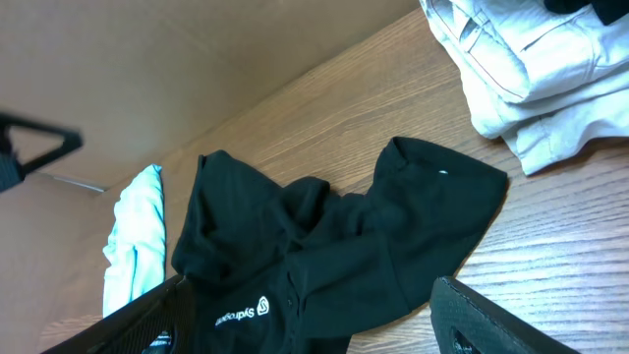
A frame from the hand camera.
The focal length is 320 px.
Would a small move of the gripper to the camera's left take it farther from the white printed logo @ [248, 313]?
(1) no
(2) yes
(1) no
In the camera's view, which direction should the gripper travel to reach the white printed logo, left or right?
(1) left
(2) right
(1) left
